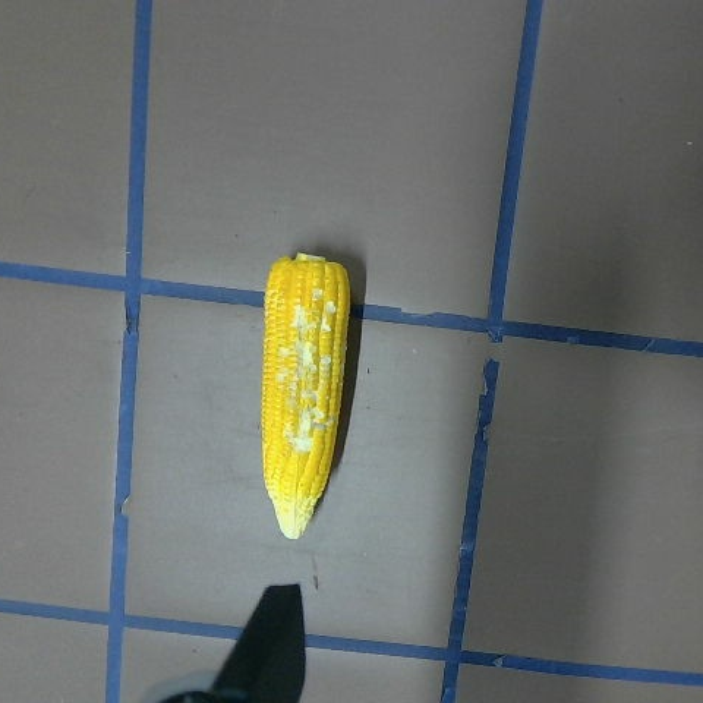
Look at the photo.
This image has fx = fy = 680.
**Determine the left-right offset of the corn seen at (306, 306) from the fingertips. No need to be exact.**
10 cm left

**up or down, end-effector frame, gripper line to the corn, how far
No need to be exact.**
6 cm up

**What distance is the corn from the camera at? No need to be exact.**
40 cm

